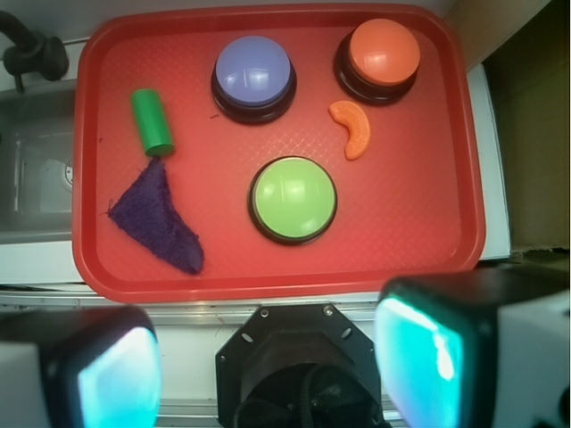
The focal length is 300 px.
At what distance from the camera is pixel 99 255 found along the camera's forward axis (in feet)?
0.947

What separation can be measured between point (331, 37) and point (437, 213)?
225 millimetres

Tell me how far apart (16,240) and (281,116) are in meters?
0.314

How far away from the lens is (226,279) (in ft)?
0.948

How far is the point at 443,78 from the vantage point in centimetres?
31.4

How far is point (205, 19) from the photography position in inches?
11.92

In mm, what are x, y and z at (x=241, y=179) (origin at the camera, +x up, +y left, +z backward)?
(39, 30, -300)

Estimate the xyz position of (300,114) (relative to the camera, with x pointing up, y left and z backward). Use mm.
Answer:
(109, -30, -308)

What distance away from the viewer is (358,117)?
0.973ft

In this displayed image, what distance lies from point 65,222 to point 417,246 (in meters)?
0.366

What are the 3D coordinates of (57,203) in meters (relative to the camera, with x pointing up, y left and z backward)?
(0.015, 0.226, -0.299)

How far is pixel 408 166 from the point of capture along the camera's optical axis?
1.002 feet

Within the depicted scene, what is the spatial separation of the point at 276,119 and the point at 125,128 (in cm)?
15.9

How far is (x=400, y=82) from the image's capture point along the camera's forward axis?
291 mm

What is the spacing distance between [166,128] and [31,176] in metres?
0.164

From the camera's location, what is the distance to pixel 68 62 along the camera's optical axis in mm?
307

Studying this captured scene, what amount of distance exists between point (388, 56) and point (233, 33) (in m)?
0.168

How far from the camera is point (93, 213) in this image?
29.0cm
